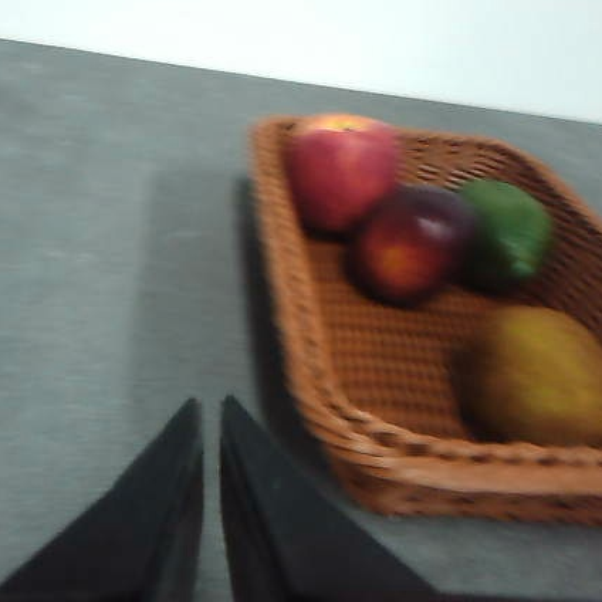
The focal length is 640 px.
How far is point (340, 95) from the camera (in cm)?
69.3
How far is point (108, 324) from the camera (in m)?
0.319
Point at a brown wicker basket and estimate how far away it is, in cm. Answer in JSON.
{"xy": [367, 364], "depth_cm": 30.8}
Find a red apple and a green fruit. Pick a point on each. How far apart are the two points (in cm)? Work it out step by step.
Red apple: at (341, 172), depth ≈ 36.5 cm
Green fruit: at (511, 240), depth ≈ 34.6 cm
Difference in the image plane ≈ 9.5 cm
Depth difference = 36.5 − 34.6 = 1.9 cm
Distance = √(difference in the image plane² + depth difference²) = √(9.5² + 1.9²) = 9.7 cm
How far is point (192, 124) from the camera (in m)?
0.558
